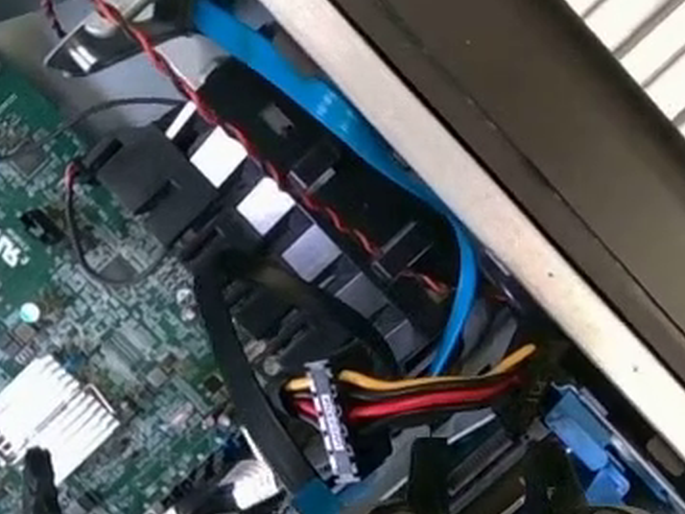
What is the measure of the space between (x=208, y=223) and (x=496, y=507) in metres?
0.125

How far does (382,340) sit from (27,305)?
178 millimetres

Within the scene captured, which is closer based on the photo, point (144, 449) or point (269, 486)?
point (269, 486)

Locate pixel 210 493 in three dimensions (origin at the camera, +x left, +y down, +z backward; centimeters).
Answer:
(4.8, 8.7, -28.5)

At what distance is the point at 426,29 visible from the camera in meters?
0.154

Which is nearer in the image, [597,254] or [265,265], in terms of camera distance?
[597,254]

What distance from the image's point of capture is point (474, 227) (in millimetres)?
160

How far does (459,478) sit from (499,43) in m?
0.106

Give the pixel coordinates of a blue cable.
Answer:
(332, 108)

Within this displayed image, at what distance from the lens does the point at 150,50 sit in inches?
6.60

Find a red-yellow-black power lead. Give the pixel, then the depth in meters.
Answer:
(411,392), 0.143 meters

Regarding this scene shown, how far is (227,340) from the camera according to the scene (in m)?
0.168

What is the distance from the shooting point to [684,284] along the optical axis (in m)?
0.155

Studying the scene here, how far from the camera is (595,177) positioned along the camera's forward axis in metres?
0.154

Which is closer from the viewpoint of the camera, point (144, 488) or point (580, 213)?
point (580, 213)

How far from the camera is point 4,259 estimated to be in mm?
336

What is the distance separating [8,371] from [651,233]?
0.939 ft

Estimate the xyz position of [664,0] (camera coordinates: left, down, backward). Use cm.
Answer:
(-14.0, -11.2, -31.3)

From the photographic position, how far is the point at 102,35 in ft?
0.566
